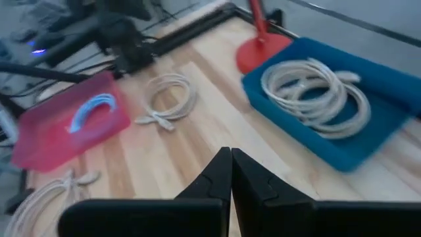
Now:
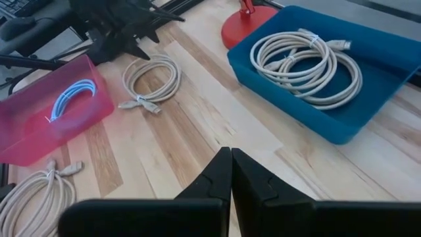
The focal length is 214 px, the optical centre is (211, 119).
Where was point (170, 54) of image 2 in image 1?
[186, 74]
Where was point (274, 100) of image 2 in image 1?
[284, 126]
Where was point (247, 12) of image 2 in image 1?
[262, 40]
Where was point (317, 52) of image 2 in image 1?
[326, 83]
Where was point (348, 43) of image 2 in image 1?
[358, 76]
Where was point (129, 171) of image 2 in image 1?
[141, 185]
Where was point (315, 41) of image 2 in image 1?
[324, 71]
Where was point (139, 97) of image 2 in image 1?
[154, 114]
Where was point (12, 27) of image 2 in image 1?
[43, 41]
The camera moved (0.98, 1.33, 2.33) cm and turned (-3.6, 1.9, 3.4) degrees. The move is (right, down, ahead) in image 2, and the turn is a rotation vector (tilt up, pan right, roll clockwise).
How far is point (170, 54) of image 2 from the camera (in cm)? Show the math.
Match in image 1: (186, 74)
Lens distortion: small
Corrected for the turn = (186, 74) rotated by (3.6, -1.9, -3.4) degrees = (175, 61)
Shift in y = 61 − 54 = 7 px, too small to triangulate
Estimated depth ≈ 56.6 cm
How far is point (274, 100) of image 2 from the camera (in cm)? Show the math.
Match in image 1: (284, 126)
Lens distortion: small
Corrected for the turn = (284, 126) rotated by (3.6, -1.9, -3.4) degrees = (276, 108)
Shift in y = 108 − 100 = 8 px, too small to triangulate
Estimated depth ≈ 37.6 cm
